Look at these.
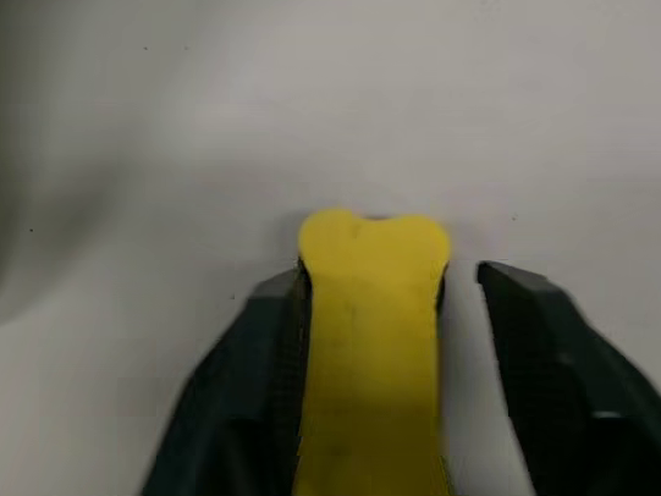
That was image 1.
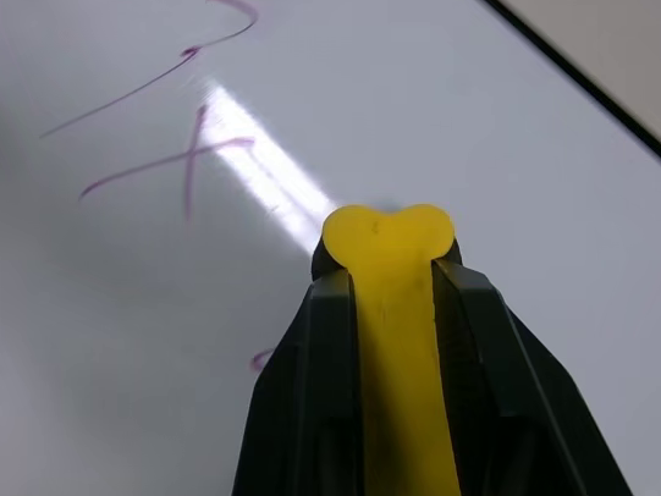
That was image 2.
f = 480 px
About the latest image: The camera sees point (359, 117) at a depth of 5.6 inches.
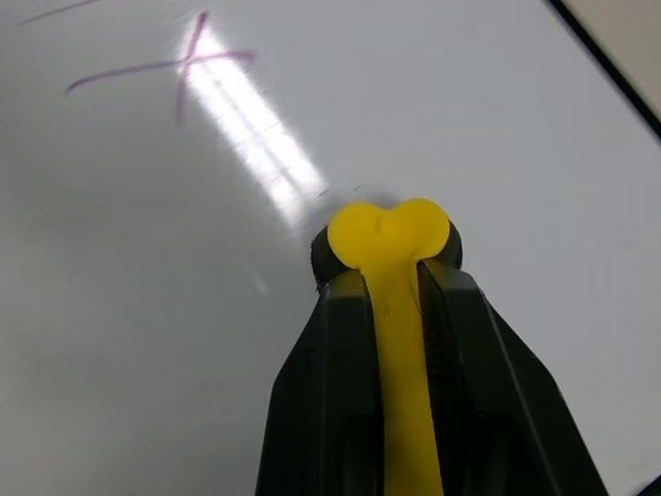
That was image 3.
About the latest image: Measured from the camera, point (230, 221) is 5.1 inches away.
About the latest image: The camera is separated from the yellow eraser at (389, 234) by 4.1 inches.
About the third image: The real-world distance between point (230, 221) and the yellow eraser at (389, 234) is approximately 1.8 inches.
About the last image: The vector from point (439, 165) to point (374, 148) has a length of 0.7 inches.
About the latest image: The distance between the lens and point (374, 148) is 5.3 inches.
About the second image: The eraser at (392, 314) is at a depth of 3.9 inches.
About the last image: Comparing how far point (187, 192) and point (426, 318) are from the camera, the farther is point (187, 192).
